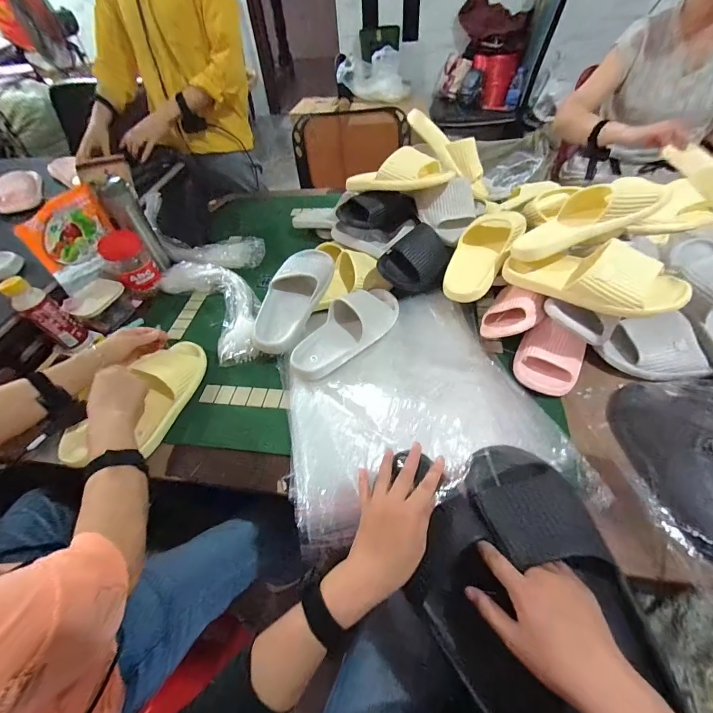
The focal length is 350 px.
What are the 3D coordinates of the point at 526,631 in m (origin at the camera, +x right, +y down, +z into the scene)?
(0.143, 0.232, 0.295)

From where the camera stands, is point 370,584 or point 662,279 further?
point 662,279

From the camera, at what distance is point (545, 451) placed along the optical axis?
50.3 centimetres

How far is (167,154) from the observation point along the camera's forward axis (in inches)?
39.81

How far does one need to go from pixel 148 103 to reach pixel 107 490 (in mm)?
1125

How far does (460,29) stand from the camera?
171.3 cm

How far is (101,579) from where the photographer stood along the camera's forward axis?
33.7 centimetres

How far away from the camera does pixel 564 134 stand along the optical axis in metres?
1.110

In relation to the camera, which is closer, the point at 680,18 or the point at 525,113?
the point at 680,18

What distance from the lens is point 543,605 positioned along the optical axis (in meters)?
0.301

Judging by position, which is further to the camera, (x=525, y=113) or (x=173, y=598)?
(x=525, y=113)

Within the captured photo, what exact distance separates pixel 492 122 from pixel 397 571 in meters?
2.258

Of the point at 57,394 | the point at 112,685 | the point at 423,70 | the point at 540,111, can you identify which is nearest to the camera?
the point at 112,685

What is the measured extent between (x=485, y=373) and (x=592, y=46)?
6.891 ft

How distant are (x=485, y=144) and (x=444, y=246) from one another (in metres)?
0.878

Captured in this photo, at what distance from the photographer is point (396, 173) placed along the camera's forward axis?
673mm

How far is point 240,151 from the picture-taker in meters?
1.055

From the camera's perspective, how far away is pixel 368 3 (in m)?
1.764

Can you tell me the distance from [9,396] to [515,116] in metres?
2.305

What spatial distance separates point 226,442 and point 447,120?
2.156 m

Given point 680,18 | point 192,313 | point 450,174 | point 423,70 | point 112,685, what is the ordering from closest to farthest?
point 112,685 < point 450,174 < point 192,313 < point 680,18 < point 423,70

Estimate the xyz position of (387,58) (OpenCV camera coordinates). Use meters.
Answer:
(0.150, -1.455, 1.712)

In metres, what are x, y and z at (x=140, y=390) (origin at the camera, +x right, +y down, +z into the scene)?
(-0.321, 0.050, 0.519)
